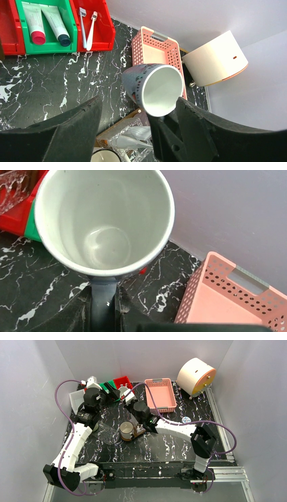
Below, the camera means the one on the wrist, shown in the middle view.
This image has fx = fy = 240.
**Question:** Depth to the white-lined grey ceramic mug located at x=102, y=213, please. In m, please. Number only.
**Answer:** 0.15

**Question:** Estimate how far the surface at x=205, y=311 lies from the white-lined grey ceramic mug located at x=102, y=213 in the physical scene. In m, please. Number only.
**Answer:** 0.42

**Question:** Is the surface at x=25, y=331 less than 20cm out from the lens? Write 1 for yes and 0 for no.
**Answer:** 0

